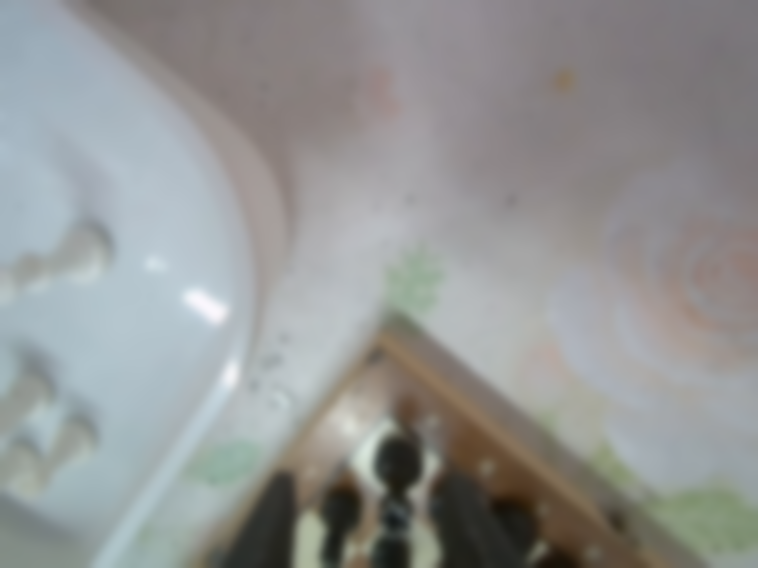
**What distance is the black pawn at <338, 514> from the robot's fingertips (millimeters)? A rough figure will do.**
81

